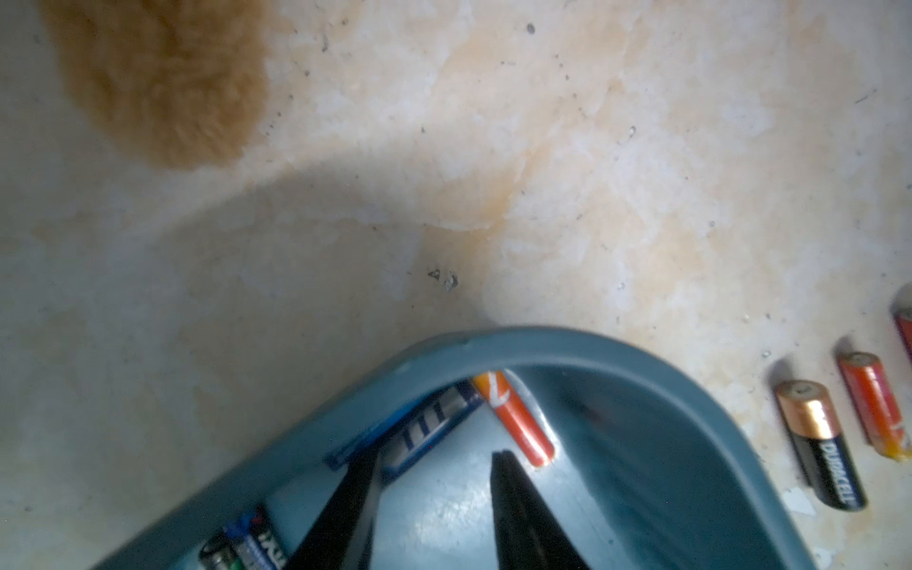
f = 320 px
Prompt: Is the robot's tool lined up with the orange battery seen at [515, 421], allowing 1 centimetre of error? True or false?
Response: false

Prompt: Going 3 centimetres along the direction the fingers point: short of the blue battery seen at [435, 425] still? True or false?
Response: false

